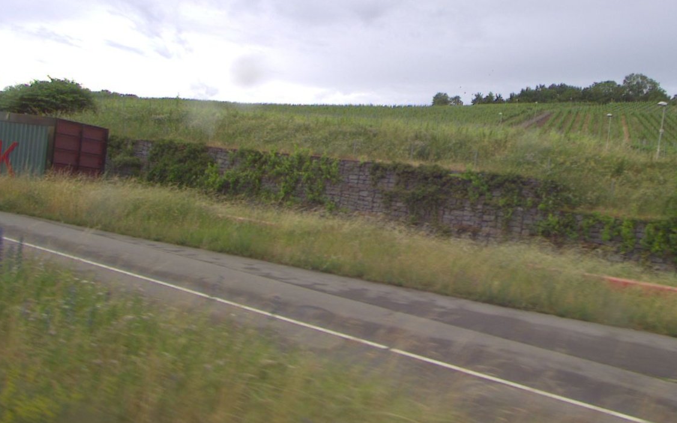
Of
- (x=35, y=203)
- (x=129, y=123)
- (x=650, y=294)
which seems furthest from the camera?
(x=129, y=123)

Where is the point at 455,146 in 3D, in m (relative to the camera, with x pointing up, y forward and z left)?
(2.63, 24.46, -4.91)

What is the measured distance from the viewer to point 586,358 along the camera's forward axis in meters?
7.67

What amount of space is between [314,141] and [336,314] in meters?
19.7

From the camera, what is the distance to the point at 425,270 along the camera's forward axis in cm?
1231

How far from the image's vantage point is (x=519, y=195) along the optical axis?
19.9m

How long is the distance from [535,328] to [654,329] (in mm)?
2829

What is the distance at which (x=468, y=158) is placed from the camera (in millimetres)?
24555

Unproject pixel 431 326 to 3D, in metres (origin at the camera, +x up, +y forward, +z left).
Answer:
(-1.65, 8.72, -1.39)

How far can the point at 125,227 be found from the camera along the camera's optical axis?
52.5 ft

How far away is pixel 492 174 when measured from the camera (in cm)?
2065

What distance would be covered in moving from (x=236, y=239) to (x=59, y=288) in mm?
6908

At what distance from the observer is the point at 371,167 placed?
2347cm

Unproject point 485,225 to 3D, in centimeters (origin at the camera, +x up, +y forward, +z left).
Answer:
(-48, 2038, -521)

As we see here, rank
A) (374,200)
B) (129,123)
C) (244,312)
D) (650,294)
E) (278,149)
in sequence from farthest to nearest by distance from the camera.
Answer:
(129,123) → (278,149) → (374,200) → (650,294) → (244,312)

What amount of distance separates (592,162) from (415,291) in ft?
45.6

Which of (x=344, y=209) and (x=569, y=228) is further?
(x=344, y=209)

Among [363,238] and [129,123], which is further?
[129,123]

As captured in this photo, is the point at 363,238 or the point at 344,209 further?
the point at 344,209

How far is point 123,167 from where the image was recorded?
30.3 metres

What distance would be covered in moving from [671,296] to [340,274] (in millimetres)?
6951

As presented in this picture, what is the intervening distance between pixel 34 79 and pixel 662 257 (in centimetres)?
3695

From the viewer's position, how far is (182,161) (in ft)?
94.4
